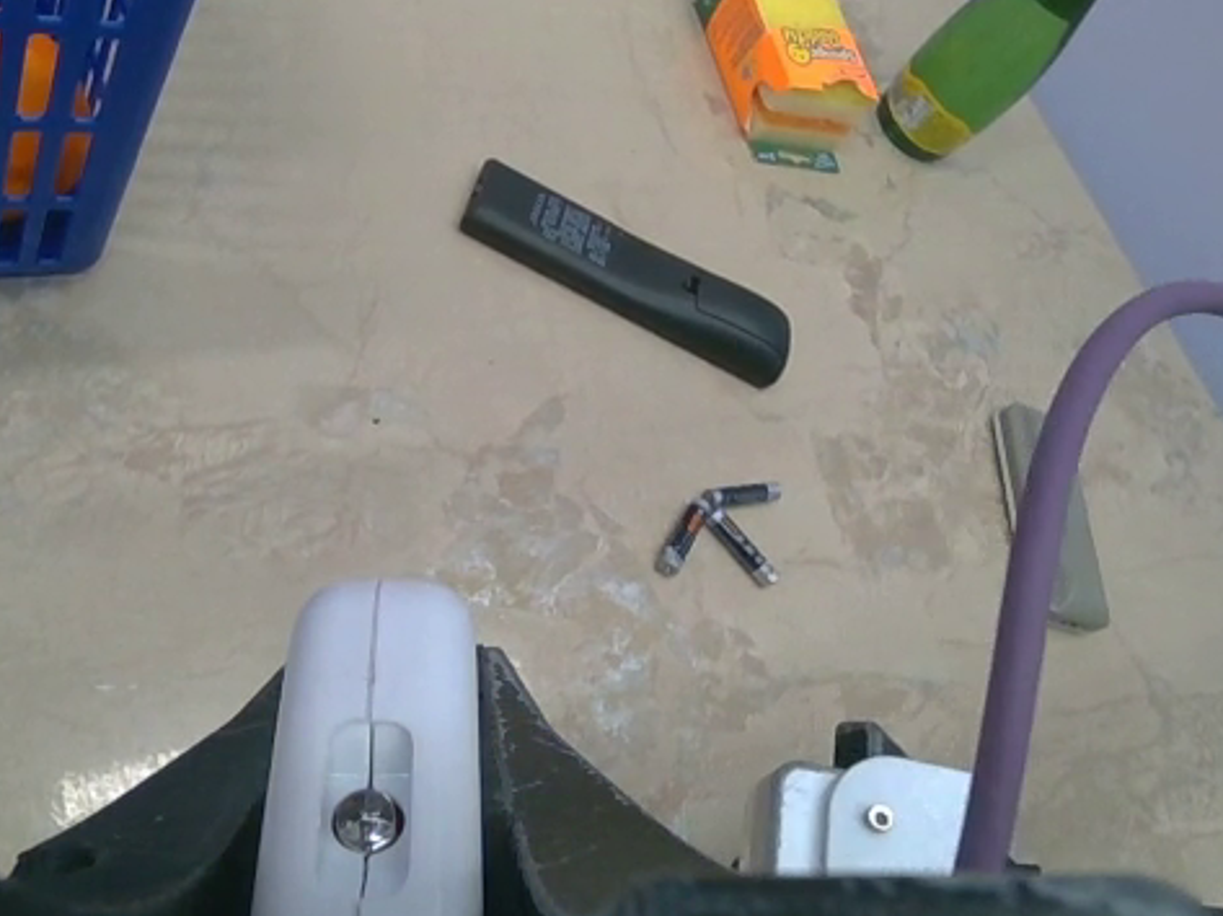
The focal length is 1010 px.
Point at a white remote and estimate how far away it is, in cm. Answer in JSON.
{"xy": [363, 653], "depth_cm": 8.5}
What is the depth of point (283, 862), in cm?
7.5
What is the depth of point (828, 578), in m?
0.491
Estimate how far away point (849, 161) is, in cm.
64.4
